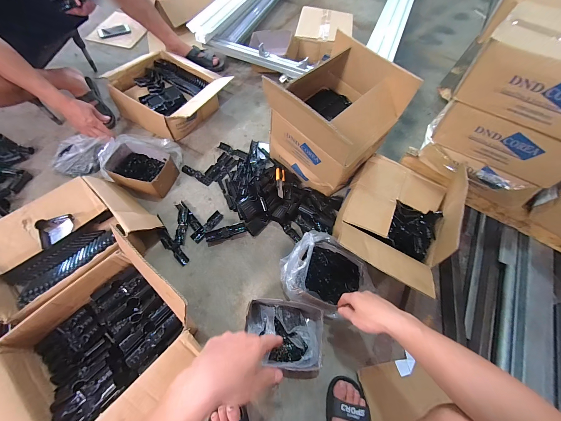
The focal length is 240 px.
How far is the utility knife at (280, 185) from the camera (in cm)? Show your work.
Edges: (280, 168), (279, 197)
Physical size across the view ≈ 10.6 cm
Size in the image = √((280 - 279)² + (197 - 168)²) = 29 px
Depth = focal length · physical size / size in the image = 240 · 10.6 / 29 = 87.7 cm
